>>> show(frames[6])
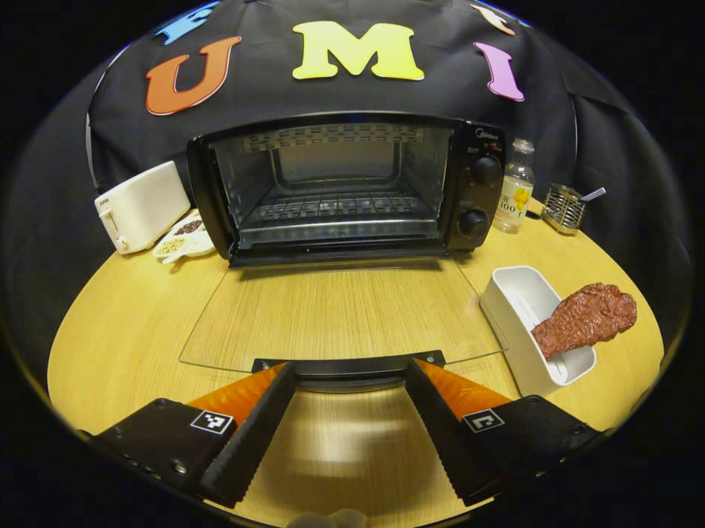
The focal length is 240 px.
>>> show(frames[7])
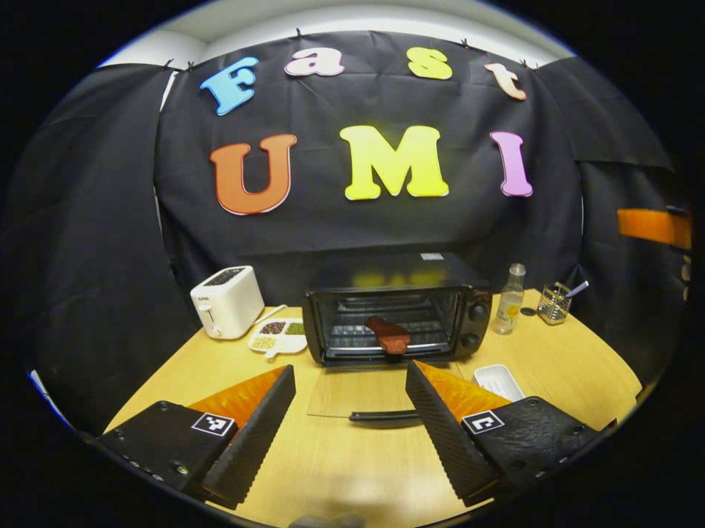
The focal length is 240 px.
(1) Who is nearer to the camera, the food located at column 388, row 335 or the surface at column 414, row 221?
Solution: food located at column 388, row 335
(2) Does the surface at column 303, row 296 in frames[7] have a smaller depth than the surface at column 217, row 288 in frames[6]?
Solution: No.
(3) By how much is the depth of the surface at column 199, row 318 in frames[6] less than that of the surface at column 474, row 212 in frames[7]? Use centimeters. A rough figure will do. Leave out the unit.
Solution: 48
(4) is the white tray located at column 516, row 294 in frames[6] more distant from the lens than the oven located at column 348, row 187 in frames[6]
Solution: No.
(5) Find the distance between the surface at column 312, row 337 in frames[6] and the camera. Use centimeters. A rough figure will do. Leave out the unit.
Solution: 20
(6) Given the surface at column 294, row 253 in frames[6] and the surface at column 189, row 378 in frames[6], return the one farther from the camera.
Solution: surface at column 294, row 253 in frames[6]
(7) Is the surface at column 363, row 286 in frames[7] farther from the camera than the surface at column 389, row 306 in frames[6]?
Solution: Yes.
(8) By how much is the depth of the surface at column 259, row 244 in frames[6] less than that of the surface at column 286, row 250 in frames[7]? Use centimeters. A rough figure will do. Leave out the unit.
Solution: 44
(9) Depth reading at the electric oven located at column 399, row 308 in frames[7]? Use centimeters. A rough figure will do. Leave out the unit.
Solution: 54
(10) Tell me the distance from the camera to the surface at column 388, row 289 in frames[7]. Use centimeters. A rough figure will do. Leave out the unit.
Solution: 36
